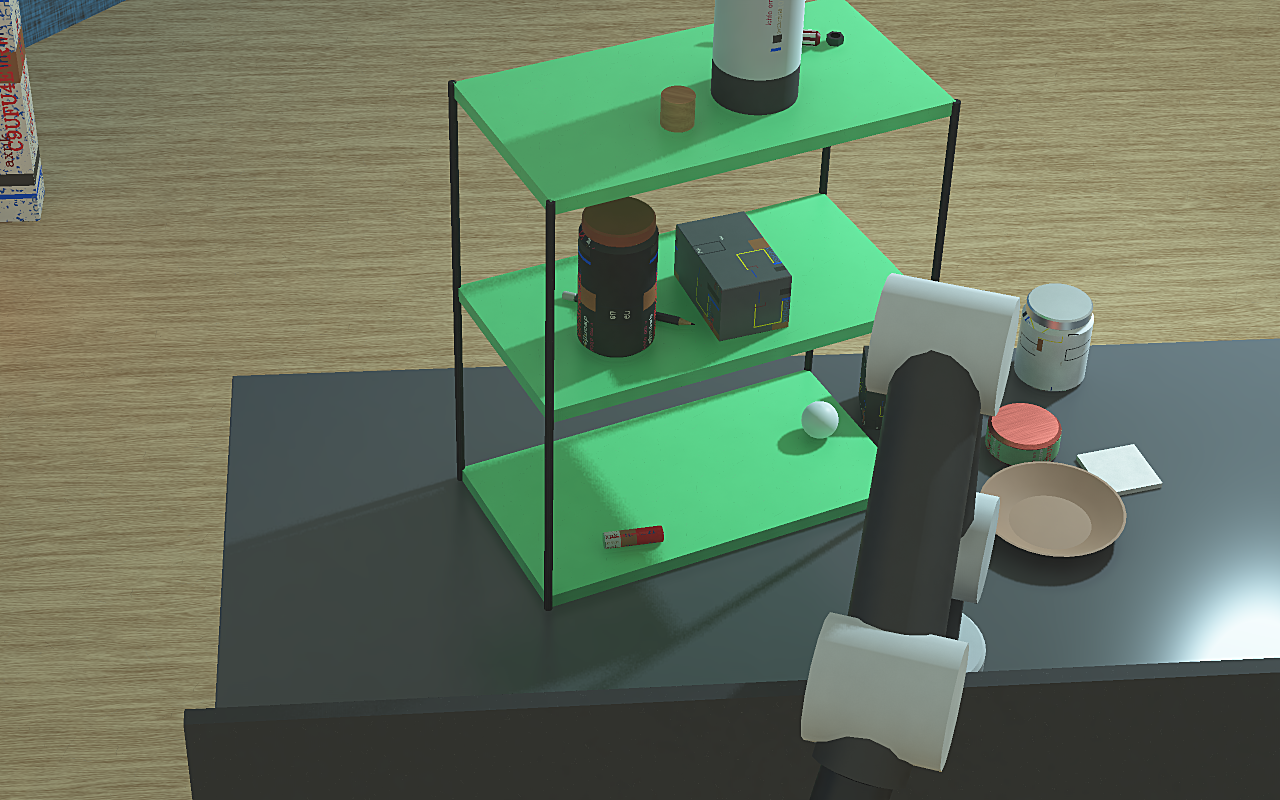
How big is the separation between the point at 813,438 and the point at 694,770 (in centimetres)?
59.1

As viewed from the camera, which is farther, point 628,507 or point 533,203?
point 533,203

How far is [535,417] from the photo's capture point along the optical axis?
116.74 inches

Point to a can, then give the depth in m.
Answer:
(1023, 434), 2.908 m

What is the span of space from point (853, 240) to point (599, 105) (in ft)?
1.321

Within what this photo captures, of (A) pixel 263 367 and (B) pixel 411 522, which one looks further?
(A) pixel 263 367

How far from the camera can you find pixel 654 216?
255.0 centimetres

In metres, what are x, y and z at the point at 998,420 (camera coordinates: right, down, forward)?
(0.413, 0.024, 2.927)

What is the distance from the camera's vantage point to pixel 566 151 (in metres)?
2.459

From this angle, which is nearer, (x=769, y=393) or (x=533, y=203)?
(x=769, y=393)

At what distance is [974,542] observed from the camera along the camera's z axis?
2.484 meters

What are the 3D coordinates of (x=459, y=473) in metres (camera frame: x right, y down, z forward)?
(-0.203, 0.083, 2.864)

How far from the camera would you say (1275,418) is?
3001 mm

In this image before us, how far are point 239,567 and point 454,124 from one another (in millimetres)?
547

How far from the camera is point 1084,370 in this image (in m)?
3.031

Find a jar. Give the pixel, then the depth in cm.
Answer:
[617, 277], 254.7 cm

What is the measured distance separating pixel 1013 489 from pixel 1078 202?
1.754 metres

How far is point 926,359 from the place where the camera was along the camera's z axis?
2232 mm

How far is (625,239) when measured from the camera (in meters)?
2.524
